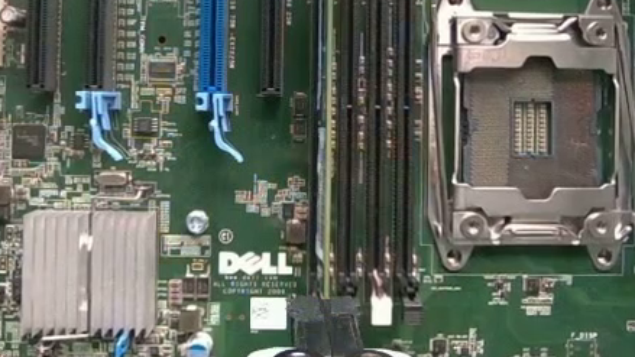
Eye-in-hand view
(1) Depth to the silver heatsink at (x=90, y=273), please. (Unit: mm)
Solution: 199 mm
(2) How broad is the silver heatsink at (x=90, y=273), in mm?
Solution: 46 mm
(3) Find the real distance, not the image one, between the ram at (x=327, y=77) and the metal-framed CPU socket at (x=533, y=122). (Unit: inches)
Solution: 3.3 in
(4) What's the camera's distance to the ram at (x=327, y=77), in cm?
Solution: 18.3 cm
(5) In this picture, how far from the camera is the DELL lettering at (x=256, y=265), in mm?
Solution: 209 mm
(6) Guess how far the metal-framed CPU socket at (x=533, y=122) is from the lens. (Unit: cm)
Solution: 21.0 cm
